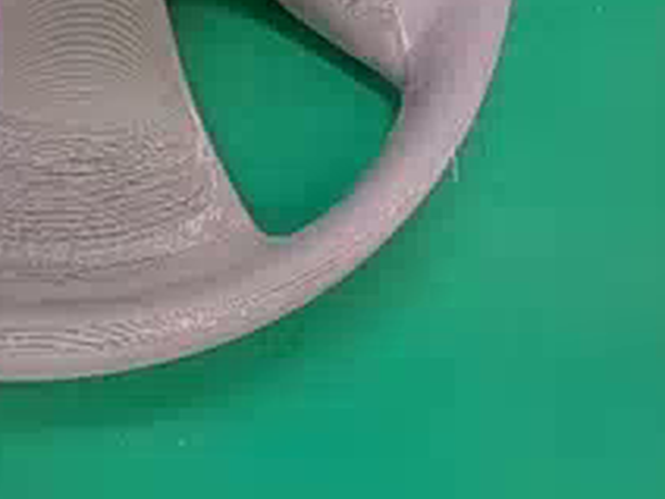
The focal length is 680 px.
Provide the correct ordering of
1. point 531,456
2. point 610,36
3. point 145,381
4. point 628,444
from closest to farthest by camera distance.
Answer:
point 145,381, point 531,456, point 628,444, point 610,36

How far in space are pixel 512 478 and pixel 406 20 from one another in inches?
7.71

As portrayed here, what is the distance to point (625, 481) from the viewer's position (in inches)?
12.44

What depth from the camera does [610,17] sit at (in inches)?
14.08

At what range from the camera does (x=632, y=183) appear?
34.6 centimetres

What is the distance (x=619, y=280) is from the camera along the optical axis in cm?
33.3

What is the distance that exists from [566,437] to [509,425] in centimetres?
3.0

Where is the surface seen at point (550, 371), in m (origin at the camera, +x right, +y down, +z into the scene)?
(0.092, 0.053, 0.307)

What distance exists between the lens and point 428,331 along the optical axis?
284mm

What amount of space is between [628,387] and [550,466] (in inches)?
2.21

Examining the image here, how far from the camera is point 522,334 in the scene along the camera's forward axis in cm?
30.3

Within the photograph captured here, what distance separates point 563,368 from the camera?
0.310m

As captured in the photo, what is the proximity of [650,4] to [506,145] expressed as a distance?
0.406ft

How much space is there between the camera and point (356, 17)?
0.294m

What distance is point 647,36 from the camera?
367 millimetres

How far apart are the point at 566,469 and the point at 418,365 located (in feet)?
0.270

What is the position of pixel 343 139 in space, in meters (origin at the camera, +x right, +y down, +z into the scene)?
(0.003, -0.046, 0.295)

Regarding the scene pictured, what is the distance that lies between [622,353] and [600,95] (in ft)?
0.395

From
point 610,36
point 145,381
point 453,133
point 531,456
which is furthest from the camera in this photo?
point 610,36

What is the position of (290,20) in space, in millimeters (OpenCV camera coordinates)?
(-19, -97, 295)

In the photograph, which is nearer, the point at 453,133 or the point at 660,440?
the point at 453,133

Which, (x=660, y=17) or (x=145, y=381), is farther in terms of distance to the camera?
(x=660, y=17)
